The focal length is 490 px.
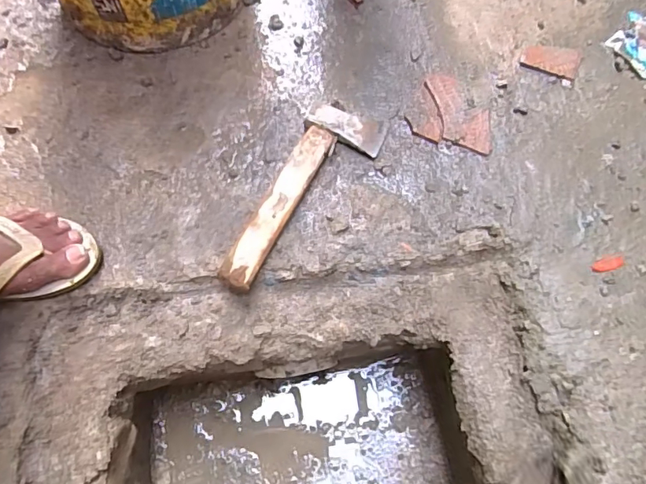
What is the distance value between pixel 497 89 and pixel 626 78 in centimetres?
17.2

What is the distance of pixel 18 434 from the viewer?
1.631ft

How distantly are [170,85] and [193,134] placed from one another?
0.085m

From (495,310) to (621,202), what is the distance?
0.200 meters

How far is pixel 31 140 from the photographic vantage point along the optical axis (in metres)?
0.616

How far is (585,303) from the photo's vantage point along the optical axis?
0.533 meters

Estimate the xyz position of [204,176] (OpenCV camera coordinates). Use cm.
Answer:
(-14.6, -8.0, 60.0)

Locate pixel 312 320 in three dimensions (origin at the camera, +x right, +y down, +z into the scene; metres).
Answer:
(-0.012, 0.091, 0.567)

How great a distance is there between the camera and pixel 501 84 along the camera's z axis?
64.8 centimetres

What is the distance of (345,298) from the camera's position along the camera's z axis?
1.874ft

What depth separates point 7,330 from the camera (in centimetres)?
53.1

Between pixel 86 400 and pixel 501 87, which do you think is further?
pixel 501 87

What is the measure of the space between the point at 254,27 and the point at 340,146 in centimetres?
23.0

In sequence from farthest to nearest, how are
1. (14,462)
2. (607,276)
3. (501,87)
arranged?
1. (501,87)
2. (607,276)
3. (14,462)

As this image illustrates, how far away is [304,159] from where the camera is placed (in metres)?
0.582

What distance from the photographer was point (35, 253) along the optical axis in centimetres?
51.5

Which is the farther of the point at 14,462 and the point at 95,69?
the point at 95,69

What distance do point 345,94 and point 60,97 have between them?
371 mm

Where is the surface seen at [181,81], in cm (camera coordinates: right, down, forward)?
(-18.8, -21.3, 65.1)

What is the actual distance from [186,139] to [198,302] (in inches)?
8.21

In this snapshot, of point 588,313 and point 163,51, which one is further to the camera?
point 163,51

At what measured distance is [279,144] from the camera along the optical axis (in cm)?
61.4

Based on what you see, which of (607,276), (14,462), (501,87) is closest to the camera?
(14,462)
